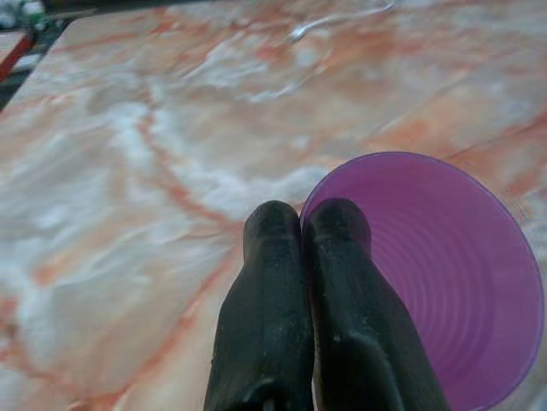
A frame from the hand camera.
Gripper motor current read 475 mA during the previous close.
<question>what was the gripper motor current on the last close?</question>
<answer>475 mA</answer>
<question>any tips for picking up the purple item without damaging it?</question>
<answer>Grip the rim gently, don't squeeze hard.</answer>
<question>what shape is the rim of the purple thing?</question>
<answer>Its rim is round, like a circle.</answer>
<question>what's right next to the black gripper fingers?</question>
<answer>A purple cup or bowl.</answer>
<question>In terms of depth, which comes first from the camera: pixel (94, 44) or the cup seen at (444, 273)?</question>
<answer>The cup seen at (444, 273).</answer>
